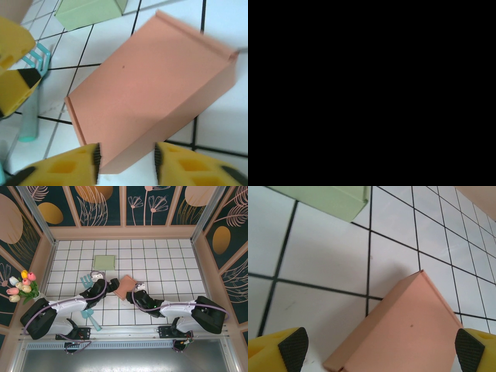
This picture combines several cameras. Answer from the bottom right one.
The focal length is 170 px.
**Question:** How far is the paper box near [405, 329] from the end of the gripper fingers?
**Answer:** 3.2 inches

